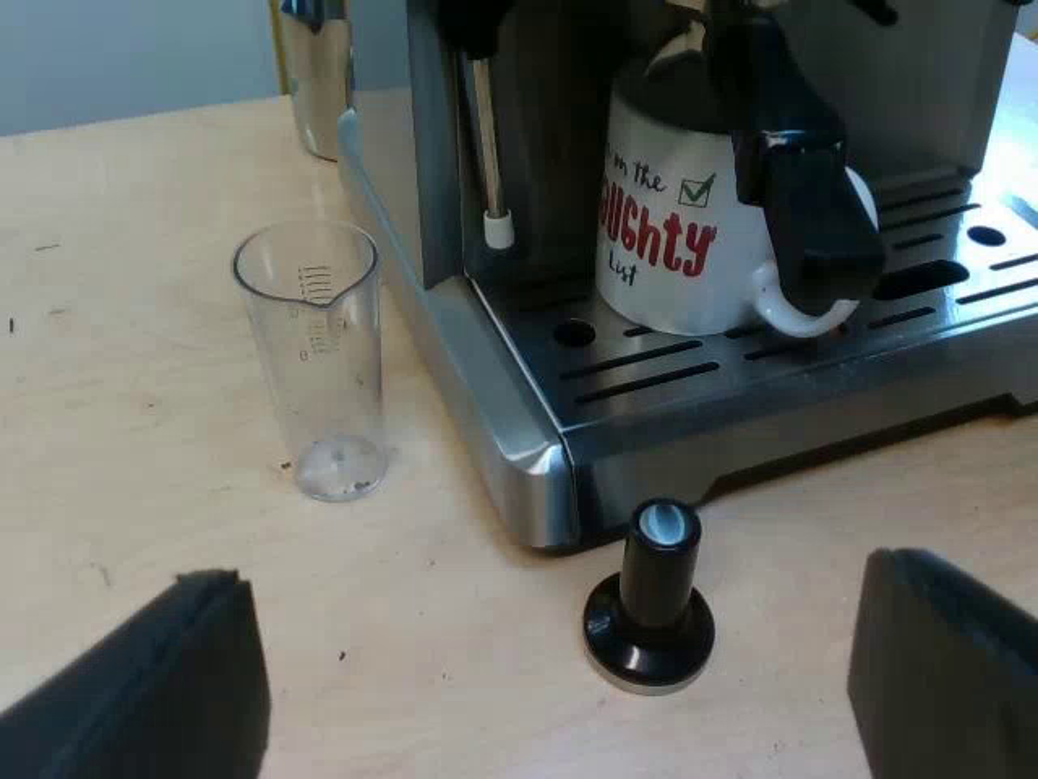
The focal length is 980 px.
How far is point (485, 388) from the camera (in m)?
0.402
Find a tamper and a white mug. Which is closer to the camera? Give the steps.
Tamper: pixel (646, 617), depth ≈ 35.2 cm
White mug: pixel (686, 266), depth ≈ 39.6 cm
Depths: 35.2 < 39.6
Answer: tamper
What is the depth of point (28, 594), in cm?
38.7
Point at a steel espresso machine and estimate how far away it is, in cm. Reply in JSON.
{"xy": [589, 413], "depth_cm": 38.8}
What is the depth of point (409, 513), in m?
0.420
